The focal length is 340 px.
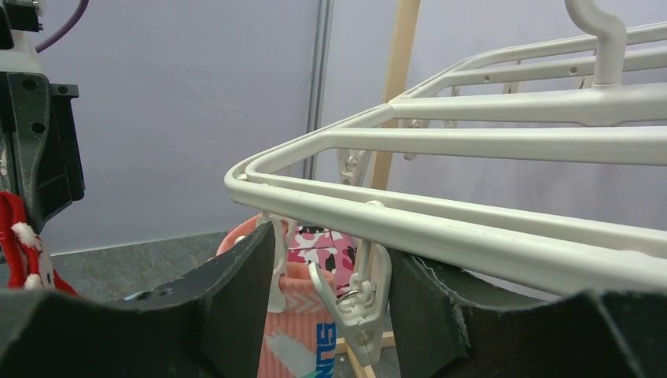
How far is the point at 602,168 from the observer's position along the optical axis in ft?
1.244

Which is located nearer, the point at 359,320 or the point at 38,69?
the point at 359,320

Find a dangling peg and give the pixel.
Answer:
(358, 302)

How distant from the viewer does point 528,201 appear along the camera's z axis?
0.454 m

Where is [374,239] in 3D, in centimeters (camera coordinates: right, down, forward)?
(1.5, 1.7, 11.9)

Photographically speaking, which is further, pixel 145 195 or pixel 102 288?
pixel 145 195

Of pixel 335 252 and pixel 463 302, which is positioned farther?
pixel 335 252

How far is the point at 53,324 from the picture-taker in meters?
0.035

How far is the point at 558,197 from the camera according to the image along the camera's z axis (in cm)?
42.1

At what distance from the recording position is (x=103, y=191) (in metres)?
0.788

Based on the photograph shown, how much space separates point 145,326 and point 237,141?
2.906 ft

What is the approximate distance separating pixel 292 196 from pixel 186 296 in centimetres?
7.9

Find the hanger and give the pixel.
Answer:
[510, 146]

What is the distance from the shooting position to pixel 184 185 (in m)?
0.871

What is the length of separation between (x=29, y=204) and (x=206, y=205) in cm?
71.9

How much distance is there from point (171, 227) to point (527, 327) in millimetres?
967

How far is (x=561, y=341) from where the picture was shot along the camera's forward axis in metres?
0.038

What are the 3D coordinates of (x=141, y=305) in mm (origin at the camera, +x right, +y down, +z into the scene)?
(-33, 20, 59)

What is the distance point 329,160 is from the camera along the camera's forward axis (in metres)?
0.941
